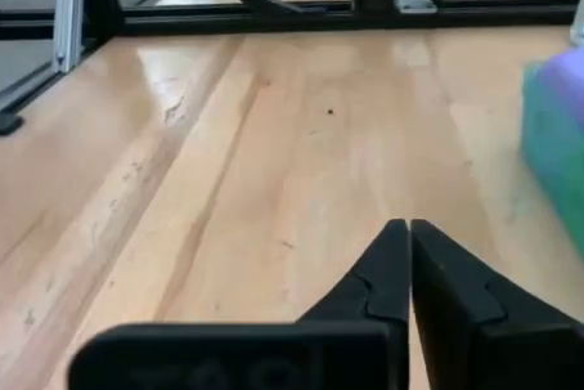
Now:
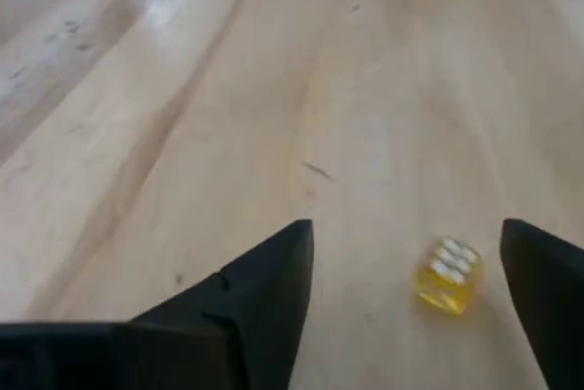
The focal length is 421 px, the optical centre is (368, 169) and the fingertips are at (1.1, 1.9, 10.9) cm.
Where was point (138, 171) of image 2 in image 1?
[189, 255]
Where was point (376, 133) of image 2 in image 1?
[321, 218]
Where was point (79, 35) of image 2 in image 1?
[143, 171]
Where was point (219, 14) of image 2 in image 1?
[226, 147]
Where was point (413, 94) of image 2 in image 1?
[346, 191]
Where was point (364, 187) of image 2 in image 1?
[312, 252]
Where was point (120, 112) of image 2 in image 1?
[174, 220]
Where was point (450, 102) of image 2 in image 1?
[368, 194]
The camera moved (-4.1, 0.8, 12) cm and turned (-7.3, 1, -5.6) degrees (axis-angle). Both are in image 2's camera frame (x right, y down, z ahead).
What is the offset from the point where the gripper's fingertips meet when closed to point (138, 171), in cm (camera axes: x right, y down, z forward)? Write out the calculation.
Same point in image 1: (189, 255)
Lens distortion: small
Corrected for the turn = (189, 255) rotated by (7.3, -1, 5.6) degrees = (178, 183)
Parallax in x = 178 - 138 = 40 px
Pixels from centre = 178 - 368 = -190 px
Depth = (focal length · move right - pixels from centre · move ahead) / parallax = (421 · (-4.1) - (-190) · 12) / 40 = (-1726.1 - (-2280)) / 40 = 553.9 / 40 = 13.8 cm
Right of the camera = (x - centre x) · depth / focal length = (138 - 368) · 13.8 / 421 = -7.5 cm
Down from the camera = (y - centre y) · depth / focal length = (171 - 169) · 13.8 / 421 = 0.1 cm
Offset = (right, down, depth) - fingertips = (-7.5, 0.1, 13.8) - (1.1, 1.9, 10.9) = (-8.6, -1.8, 2.9) cm
Between the fingers? no
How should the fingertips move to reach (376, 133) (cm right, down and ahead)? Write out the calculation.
Same point in image 1: (321, 218)
Lens distortion: small
Corrected for the turn = (321, 218) rotated by (7.3, -1, 5.6) degrees = (312, 159)
Parallax in x = 312 - 376 = -64 px
Pixels from centre = 312 - 368 = -56 px
Depth = (focal length · move right - pixels from centre · move ahead) / parallax = (421 · (-4.1) - (-56) · 12) / (-64) = (-1726.1 - (-672)) / (-64) = -1054.1 / (-64) = 16.5 cm
Right of the camera = (x - centre x) · depth / focal length = (376 - 368) · 16.5 / 421 = 0.3 cm
Down from the camera = (y - centre y) · depth / focal length = (133 - 169) · 16.5 / 421 = -1.4 cm
Offset = (right, down, depth) - fingertips = (0.3, -1.4, 16.5) - (1.1, 1.9, 10.9) = (-0.8, -3.3, 5.6) cm
Between the fingers? no
